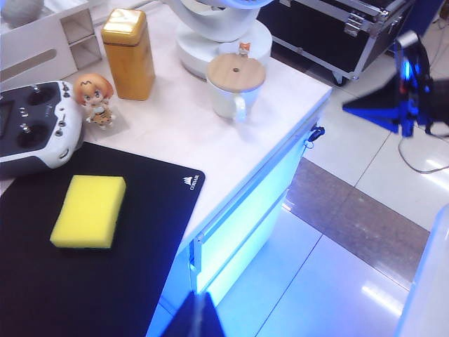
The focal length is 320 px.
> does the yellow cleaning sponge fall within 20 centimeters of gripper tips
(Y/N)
N
